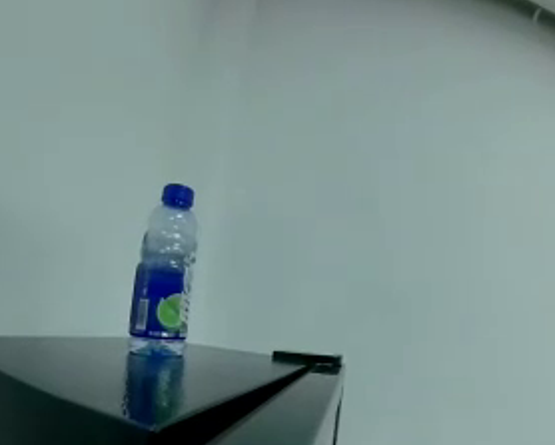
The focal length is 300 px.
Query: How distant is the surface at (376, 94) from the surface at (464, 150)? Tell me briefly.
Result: Going straight from the surface at (464, 150) to the surface at (376, 94) covers 34.1 centimetres.
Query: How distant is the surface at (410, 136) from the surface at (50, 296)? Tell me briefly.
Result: Going straight from the surface at (50, 296) to the surface at (410, 136) covers 103.2 centimetres.
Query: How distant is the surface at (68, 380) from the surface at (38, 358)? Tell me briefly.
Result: Going straight from the surface at (38, 358) to the surface at (68, 380) covers 9.5 centimetres.
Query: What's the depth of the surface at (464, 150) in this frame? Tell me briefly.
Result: The range from the camera to the surface at (464, 150) is 93.3 centimetres.
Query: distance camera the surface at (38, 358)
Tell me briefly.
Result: The distance from the camera to the surface at (38, 358) is 19.5 centimetres.
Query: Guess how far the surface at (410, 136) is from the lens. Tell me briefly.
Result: The estimated depth of the surface at (410, 136) from the camera is 95.3 centimetres.
